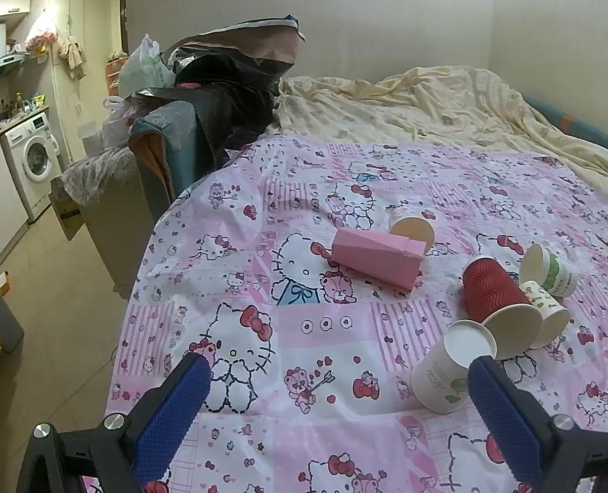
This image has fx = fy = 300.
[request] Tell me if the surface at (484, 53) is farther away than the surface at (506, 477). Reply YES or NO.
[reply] YES
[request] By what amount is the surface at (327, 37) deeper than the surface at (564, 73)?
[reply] Depth difference is 47.9 cm.
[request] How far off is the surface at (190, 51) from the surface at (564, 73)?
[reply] That's roughly 162.0 cm.
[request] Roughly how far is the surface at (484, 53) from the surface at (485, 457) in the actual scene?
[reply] Approximately 195.7 cm.
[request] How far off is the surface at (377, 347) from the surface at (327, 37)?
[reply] They're about 154.4 cm apart.
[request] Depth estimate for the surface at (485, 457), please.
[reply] Looks like 19.1 cm.
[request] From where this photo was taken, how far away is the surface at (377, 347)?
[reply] Roughly 31.2 cm.
